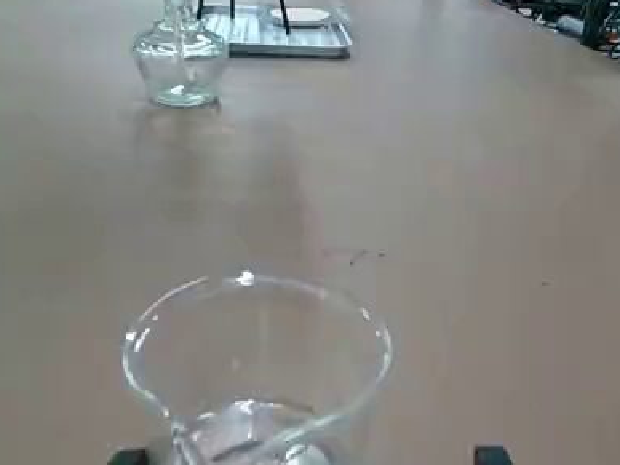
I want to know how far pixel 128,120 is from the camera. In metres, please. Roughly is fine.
0.49 m from the camera.
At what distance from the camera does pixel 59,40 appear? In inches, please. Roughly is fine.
Roughly 29 in from the viewpoint.
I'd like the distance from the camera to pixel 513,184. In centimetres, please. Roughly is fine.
41 cm from the camera.
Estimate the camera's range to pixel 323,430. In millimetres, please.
Around 181 mm.
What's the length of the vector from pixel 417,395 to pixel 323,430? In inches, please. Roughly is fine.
Close to 2 in.
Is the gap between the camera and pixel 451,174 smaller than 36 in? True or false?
True.
